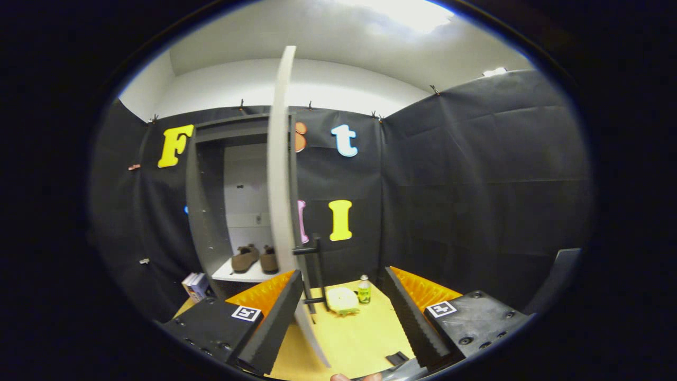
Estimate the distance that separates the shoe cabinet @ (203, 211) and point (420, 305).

Approximately 705 millimetres

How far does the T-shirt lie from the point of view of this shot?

T-shirt not found

